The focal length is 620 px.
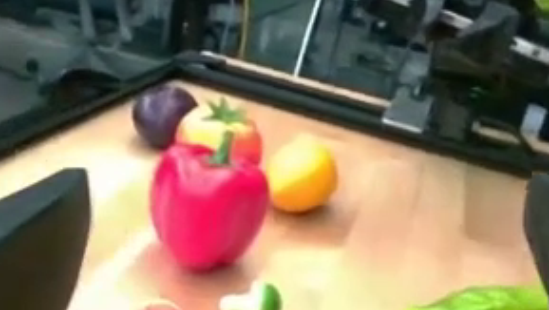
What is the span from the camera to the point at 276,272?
1.443 ft

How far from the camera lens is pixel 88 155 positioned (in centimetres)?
55.0

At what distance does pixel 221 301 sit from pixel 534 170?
0.470 metres

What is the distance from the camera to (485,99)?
0.741 metres

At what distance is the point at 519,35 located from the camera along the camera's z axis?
560 millimetres

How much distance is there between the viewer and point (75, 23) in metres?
3.160

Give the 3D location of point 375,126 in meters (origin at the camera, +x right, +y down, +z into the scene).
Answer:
(0.122, -0.036, 0.757)

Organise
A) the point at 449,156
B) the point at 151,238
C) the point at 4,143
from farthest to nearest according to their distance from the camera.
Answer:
the point at 449,156 > the point at 4,143 > the point at 151,238

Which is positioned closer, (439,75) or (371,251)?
(371,251)

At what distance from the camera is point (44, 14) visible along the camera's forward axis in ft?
10.799

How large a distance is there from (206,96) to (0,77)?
250.0cm

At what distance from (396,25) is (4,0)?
3291 mm

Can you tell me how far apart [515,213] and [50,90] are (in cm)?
49.5

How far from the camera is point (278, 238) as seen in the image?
1.585 ft

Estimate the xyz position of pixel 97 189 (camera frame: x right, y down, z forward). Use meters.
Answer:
(-0.144, 0.027, 0.498)

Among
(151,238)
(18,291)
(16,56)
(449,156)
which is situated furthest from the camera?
(16,56)

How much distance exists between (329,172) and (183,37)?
1.737 m

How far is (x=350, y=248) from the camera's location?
19.46 inches

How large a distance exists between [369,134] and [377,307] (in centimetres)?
35.6

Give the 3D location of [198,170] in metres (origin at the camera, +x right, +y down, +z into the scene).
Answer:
(-0.049, 0.009, 0.397)

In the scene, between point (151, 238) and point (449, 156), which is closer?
point (151, 238)

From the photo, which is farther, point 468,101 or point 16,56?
point 16,56

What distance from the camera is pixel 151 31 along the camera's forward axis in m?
2.860
